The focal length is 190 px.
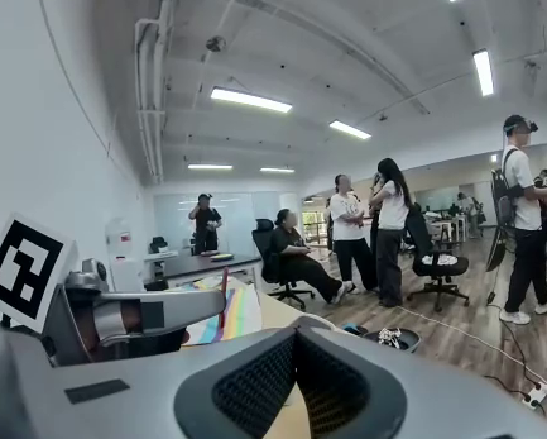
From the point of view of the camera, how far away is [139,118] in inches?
89.57

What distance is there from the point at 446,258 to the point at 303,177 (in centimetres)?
531.5

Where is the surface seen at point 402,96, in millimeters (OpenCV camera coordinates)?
(2636, -2677, 3168)

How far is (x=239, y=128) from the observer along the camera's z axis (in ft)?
15.307

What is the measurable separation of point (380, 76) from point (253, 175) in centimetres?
433.7

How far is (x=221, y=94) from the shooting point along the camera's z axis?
2.234 m

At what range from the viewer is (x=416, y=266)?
1.667 meters

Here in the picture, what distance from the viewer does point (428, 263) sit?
154.2 cm

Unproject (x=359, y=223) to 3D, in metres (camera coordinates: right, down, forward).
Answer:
(1.047, 0.038, 2.190)

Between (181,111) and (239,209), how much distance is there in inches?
119.78

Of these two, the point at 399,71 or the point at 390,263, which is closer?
the point at 390,263

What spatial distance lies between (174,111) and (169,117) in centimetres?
23.8

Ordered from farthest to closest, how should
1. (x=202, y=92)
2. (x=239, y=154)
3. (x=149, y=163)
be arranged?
(x=239, y=154), (x=149, y=163), (x=202, y=92)

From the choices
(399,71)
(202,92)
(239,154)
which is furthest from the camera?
(239,154)

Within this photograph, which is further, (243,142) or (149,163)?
(243,142)

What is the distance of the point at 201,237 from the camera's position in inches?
135.18

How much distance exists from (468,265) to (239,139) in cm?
561.5

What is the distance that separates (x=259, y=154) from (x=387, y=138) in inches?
149.22

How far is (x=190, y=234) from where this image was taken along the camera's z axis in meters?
5.278

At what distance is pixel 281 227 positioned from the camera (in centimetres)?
225.7

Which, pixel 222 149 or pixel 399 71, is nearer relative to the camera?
pixel 399 71

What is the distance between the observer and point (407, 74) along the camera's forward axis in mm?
2402

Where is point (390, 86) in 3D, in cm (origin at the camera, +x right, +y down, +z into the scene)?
(218.6, -264.0, 291.8)
